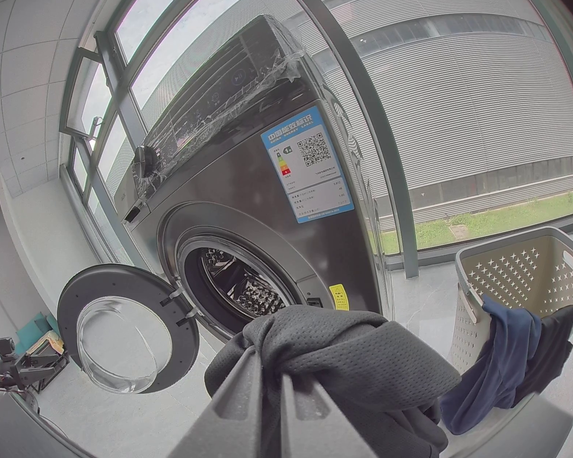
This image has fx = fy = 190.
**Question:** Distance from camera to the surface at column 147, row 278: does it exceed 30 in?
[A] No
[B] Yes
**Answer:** A

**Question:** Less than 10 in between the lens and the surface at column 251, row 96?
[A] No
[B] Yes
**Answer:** B

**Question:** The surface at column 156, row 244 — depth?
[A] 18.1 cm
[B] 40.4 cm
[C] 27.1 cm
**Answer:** B

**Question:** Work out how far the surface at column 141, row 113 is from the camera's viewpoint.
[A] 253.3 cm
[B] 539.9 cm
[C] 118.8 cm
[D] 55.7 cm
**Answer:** C

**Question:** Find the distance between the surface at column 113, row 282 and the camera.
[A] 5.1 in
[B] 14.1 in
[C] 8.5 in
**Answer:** B

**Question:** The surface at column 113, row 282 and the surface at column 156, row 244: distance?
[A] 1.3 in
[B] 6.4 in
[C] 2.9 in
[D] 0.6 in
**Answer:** B

